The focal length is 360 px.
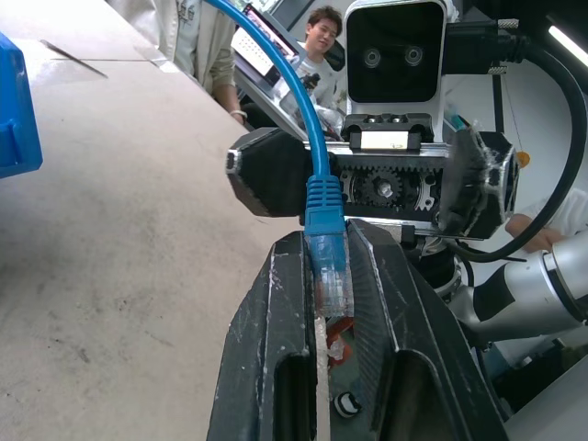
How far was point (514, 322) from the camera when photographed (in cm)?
30.0

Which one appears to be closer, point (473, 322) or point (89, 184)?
point (89, 184)

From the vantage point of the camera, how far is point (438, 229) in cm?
13.7

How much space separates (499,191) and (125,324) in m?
0.198

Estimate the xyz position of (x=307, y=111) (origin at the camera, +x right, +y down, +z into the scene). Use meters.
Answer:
(0.004, -0.037, 0.122)

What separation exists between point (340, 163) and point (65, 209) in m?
0.184

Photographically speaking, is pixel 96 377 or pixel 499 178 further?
pixel 96 377

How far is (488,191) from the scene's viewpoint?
102mm

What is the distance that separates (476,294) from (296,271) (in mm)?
298

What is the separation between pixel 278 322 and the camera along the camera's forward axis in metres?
0.064

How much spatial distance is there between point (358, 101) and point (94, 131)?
0.247 meters

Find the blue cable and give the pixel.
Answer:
(323, 207)

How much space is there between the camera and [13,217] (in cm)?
19.9

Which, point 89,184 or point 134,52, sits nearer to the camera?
point 89,184

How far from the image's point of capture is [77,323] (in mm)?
186

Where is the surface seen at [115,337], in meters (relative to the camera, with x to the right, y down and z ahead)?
(-0.097, 0.063, 0.196)

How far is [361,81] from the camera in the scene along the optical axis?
0.537ft

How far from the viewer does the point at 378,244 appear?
80mm
